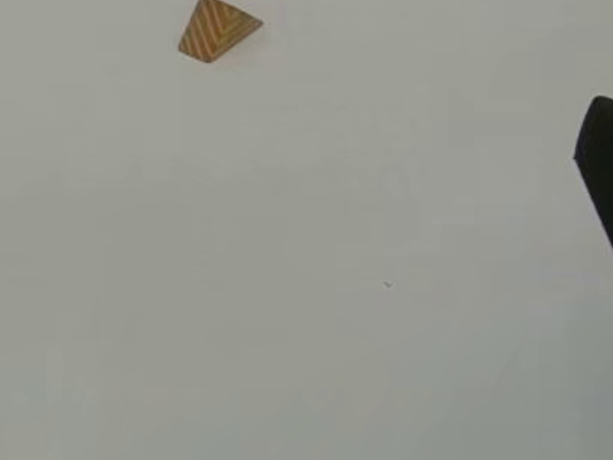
Find the depth of the surface at (541, 5). Answer in centimeters. Reply in plain English.
It's roughly 56.0 centimetres from the lens.

What is the direct line distance between the surface at (468, 179) and the surface at (292, 348) in centimeters? Reply in plain English.
Estimated: 12.6 centimetres.

Taking depth into account, what's the distance between the surface at (326, 373) and the surface at (475, 379) in centimeters? Reply in plain English.
~5.6 centimetres

Could you estimate how far the surface at (292, 348) is from the camera in centimeters? Reply in plain English.
It's 39.8 centimetres away.

Estimate the camera's range to the surface at (486, 172). Answer in centimeters. Reply in plain English.
Somewhere near 46.8 centimetres.

If I'm looking through this camera, how far away is the surface at (579, 390) in centimeters? Reply in plain English.
It's roughly 38.3 centimetres from the lens.

Find the distance between the surface at (468, 179) and the camera. Answer in centimeters. Reply in plain English.
It's roughly 46.5 centimetres from the lens.

